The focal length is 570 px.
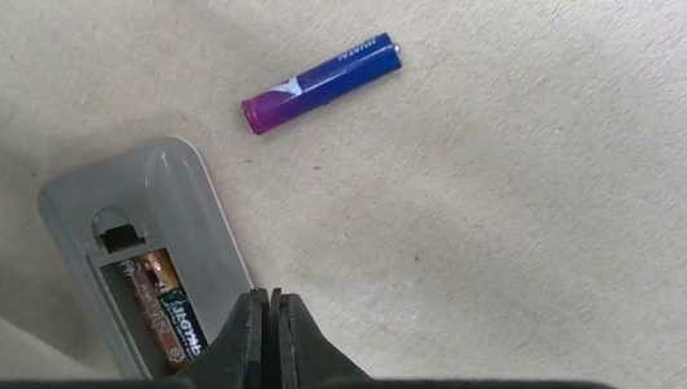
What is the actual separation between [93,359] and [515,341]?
0.138 metres

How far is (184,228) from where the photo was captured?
148mm

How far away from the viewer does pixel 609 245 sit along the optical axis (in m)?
0.169

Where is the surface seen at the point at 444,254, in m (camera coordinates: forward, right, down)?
(0.171, 0.029, 0.018)

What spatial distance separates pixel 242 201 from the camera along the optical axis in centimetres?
16.6

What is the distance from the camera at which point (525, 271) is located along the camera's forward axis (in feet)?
0.563

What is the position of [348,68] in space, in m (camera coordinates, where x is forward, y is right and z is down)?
(0.146, 0.001, -0.032)

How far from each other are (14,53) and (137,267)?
7.2 centimetres

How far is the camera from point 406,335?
0.179 m

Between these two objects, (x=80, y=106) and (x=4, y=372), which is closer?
(x=80, y=106)

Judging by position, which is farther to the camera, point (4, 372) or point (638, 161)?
point (4, 372)

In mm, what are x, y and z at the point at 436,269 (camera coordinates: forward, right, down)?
(172, 27, 22)

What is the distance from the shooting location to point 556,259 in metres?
0.170

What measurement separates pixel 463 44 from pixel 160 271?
102 millimetres

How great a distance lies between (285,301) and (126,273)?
54 mm

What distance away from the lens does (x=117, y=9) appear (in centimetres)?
15.0

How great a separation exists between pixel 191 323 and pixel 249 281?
0.067 ft

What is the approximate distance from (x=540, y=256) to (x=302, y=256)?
6.9 centimetres

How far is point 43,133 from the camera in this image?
0.161 meters

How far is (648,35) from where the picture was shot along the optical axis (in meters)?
0.152
